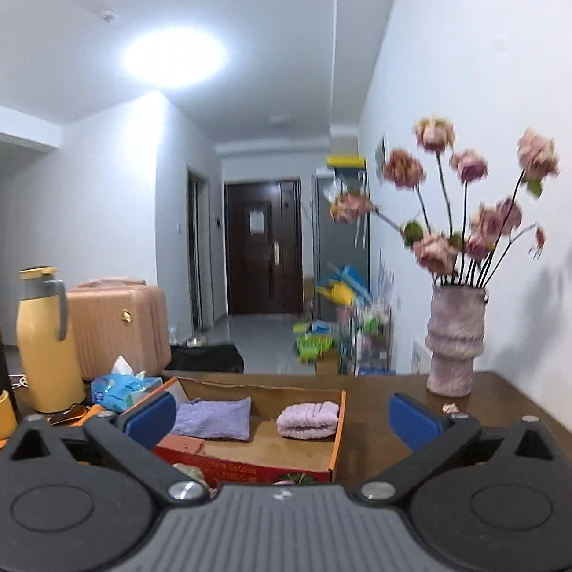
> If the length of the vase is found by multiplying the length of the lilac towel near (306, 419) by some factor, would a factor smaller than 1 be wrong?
Yes
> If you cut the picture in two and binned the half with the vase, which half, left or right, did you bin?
Right
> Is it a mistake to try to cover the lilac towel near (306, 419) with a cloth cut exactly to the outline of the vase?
No
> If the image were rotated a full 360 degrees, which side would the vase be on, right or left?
Right
